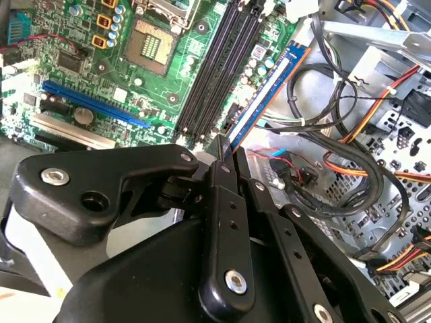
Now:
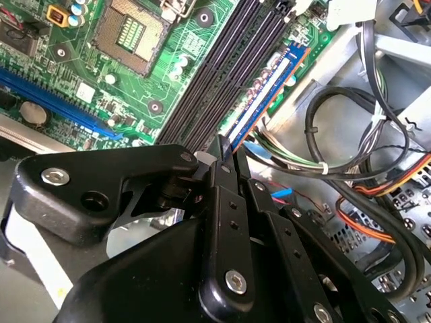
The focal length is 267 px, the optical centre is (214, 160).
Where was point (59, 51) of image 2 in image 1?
[100, 66]
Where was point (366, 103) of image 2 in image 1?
[331, 73]
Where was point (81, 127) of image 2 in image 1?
[118, 122]
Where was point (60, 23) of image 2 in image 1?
[101, 46]
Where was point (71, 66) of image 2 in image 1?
[109, 77]
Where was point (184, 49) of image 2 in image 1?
[190, 52]
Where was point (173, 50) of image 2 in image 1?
[181, 54]
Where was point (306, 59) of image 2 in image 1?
[279, 46]
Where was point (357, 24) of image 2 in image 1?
[309, 16]
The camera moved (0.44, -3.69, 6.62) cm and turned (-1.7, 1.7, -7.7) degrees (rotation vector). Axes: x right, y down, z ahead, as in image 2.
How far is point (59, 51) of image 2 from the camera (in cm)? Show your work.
Match in image 1: (100, 66)
Lens distortion: small
Without the rotation = (100, 66) rotated by (1.7, -1.7, 7.7) degrees = (104, 40)
Shift in x = 104 - 59 = 45 px
Pixels from centre = 104 - 214 = -110 px
Depth = (focal length * move right - pixels from centre * move ahead) / shift = (267 * 0.44 - (-110) * 6.62) / 45 = (117.48 - (-728.2)) / 45 = 845.68 / 45 = 18.8 cm
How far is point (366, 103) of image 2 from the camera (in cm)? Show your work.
Match in image 1: (331, 73)
Lens distortion: small
Without the rotation = (331, 73) rotated by (1.7, -1.7, 7.7) degrees = (334, 81)
Shift in x = 334 - 366 = -32 px
Pixels from centre = 334 - 214 = 120 px
Depth = (focal length * move right - pixels from centre * move ahead) / shift = (267 * 0.44 - 120 * 6.62) / (-32) = (117.48 - 794.4) / (-32) = -676.92 / (-32) = 21.2 cm
